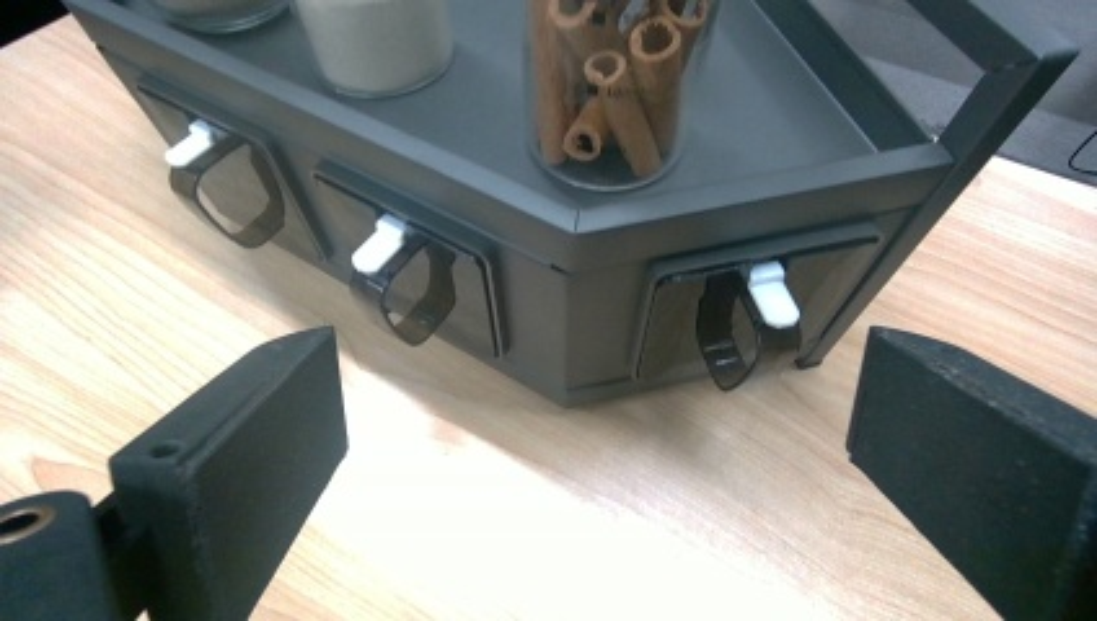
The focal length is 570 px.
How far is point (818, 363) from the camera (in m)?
0.272
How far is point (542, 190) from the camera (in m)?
0.185
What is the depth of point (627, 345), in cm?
21.5
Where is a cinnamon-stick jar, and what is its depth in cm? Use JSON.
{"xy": [611, 47], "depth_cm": 14.5}
